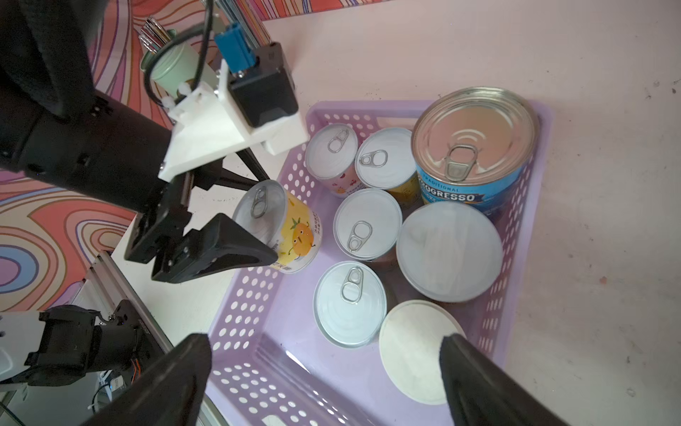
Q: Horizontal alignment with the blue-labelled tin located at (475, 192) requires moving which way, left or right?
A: Right.
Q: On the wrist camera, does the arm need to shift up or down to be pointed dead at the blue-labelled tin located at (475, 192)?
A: Up.
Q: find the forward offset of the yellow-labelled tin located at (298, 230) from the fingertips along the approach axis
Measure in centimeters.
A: 14.3 centimeters.
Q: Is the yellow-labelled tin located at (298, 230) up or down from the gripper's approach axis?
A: Down.
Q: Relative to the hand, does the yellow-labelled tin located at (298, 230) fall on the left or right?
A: Left.
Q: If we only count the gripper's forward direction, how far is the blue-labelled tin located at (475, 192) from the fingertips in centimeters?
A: 11.0 centimeters.
